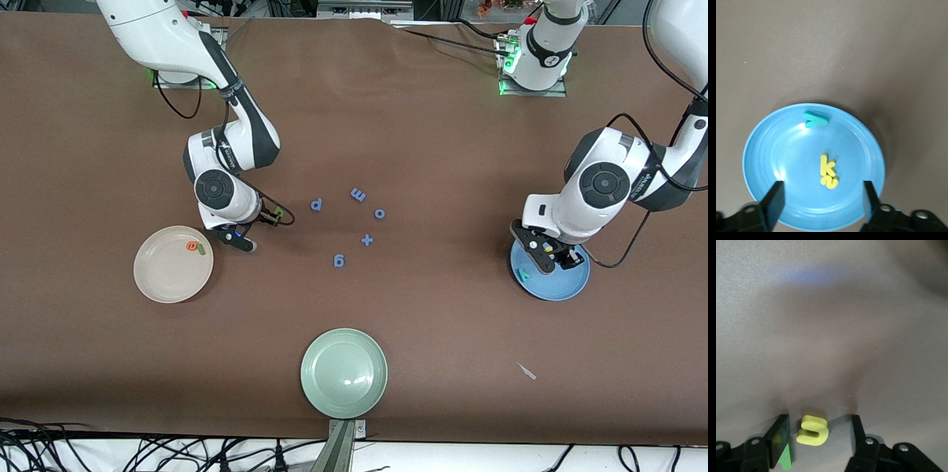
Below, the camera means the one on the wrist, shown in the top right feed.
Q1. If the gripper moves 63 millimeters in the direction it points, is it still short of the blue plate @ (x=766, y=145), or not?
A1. yes

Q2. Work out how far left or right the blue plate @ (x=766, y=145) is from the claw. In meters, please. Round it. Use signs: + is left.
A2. 0.09

